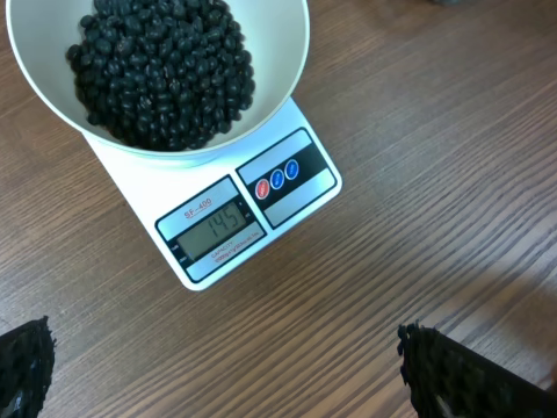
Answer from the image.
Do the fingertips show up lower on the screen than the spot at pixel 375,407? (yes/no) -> No
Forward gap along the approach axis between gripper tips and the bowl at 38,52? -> 16.5 centimeters
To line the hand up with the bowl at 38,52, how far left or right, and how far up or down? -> Left 11.5 centimeters; up 5.9 centimeters
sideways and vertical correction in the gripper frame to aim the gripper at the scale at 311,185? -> Right 6.0 centimeters; down 4.2 centimeters
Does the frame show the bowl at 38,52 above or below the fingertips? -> Above
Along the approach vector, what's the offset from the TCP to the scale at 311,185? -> 20.8 centimeters
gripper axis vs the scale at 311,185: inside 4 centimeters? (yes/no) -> No
